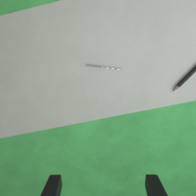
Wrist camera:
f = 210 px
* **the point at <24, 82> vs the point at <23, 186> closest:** the point at <24, 82>
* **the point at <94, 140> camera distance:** 15.9 inches
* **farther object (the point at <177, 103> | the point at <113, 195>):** the point at <113, 195>
